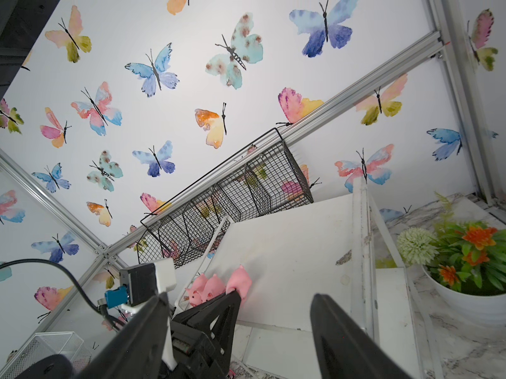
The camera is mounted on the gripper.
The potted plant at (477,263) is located 44.4 cm from the end effector's fingertips.
